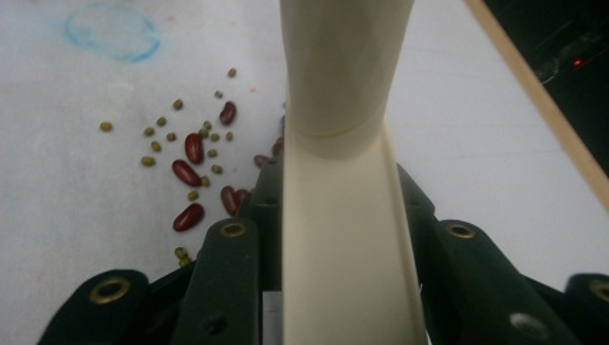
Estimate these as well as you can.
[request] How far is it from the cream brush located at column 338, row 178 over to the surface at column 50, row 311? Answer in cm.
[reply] 11.7 cm.
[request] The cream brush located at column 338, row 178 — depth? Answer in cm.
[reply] 8.6 cm.
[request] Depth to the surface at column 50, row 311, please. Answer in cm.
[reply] 11.4 cm.
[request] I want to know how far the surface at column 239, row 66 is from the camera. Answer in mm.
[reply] 206 mm.
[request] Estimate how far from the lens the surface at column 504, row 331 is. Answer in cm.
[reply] 4.7 cm.
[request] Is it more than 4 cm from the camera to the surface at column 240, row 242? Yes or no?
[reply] Yes.
